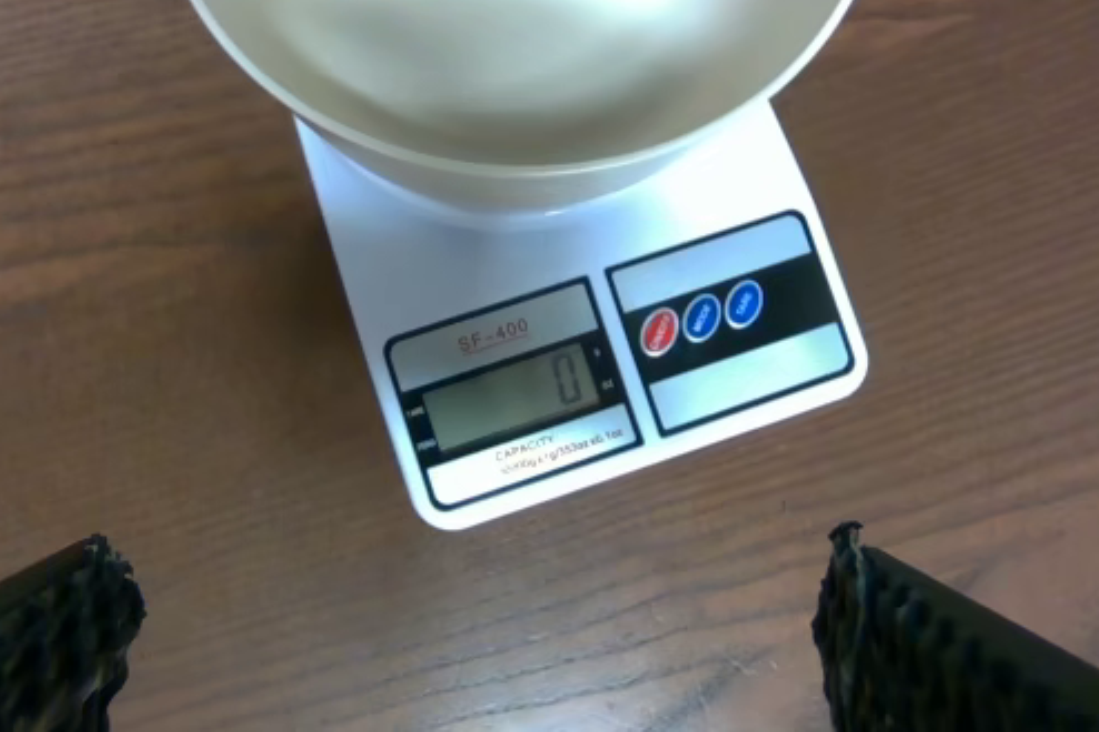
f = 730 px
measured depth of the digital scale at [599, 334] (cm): 22.5
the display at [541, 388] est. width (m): 0.019
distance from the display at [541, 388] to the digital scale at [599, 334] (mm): 25
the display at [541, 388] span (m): 0.051
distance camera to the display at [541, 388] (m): 0.224
